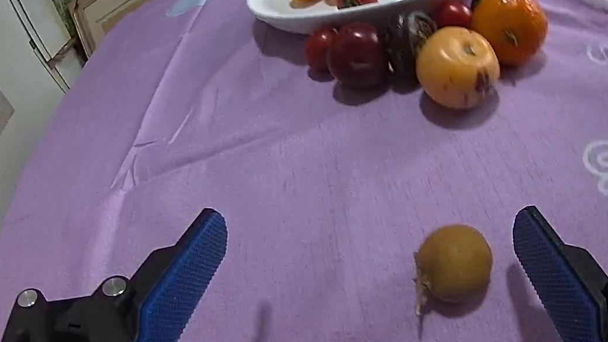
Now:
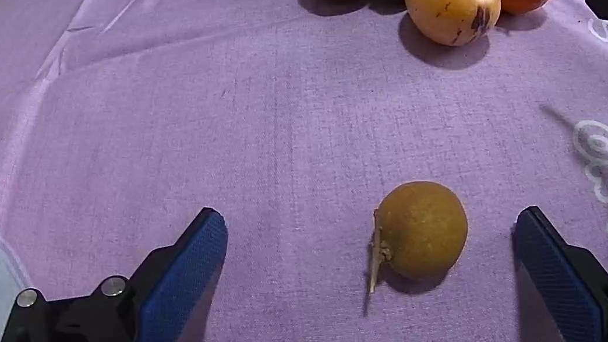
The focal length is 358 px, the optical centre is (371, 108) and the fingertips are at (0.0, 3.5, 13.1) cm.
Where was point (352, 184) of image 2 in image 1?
[399, 238]
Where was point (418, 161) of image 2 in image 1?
[450, 210]
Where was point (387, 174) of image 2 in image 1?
[426, 225]
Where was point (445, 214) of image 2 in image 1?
[468, 245]
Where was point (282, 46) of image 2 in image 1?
[327, 138]
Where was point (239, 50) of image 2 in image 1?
[291, 147]
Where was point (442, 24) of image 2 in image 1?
[451, 94]
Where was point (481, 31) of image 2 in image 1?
[485, 90]
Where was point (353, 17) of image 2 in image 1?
[380, 101]
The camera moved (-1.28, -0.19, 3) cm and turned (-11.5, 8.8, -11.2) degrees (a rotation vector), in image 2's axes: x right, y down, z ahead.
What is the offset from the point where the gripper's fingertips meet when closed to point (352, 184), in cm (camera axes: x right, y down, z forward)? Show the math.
Match in image 1: (399, 238)
Lens distortion: small
Without the rotation = (399, 238) rotated by (11.5, -8.8, 11.2) degrees = (326, 159)
Disparity in x = 326 - 352 = -26 px
Pixels from centre = 326 - 371 = -45 px
Depth = (focal length · move right - pixels from centre · move ahead) / disparity = (358 · (-1.28) - (-45) · 3) / (-26) = (-458.24 - (-135)) / (-26) = -323.24 / (-26) = 12.4 cm
Right of the camera = (x - centre x) · depth / focal length = (352 - 371) · 12.4 / 358 = -0.7 cm
Down from the camera = (y - centre y) · depth / focal length = (184 - 108) · 12.4 / 358 = 2.6 cm
Offset = (right, down, depth) - fingertips = (-0.7, 2.6, 12.4) - (0.0, 3.5, 13.1) = (-0.7, -0.9, -0.7) cm
Between the fingers? yes
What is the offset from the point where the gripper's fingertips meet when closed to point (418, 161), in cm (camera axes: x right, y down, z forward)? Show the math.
Match in image 1: (450, 210)
Lens distortion: small
Without the rotation = (450, 210) rotated by (11.5, -8.8, 11.2) degrees = (379, 142)
Disparity in x = 379 - 418 = -39 px
Pixels from centre = 379 - 371 = 8 px
Depth = (focal length · move right - pixels from centre · move ahead) / disparity = (358 · (-1.28) - 8 · 3) / (-39) = (-458.24 - 24) / (-39) = -482.24 / (-39) = 12.4 cm
Right of the camera = (x - centre x) · depth / focal length = (418 - 371) · 12.4 / 358 = 1.6 cm
Down from the camera = (y - centre y) · depth / focal length = (161 - 108) · 12.4 / 358 = 1.8 cm
Offset = (right, down, depth) - fingertips = (1.6, 1.8, 12.4) - (0.0, 3.5, 13.1) = (1.6, -1.7, -0.7) cm
Between the fingers? maybe
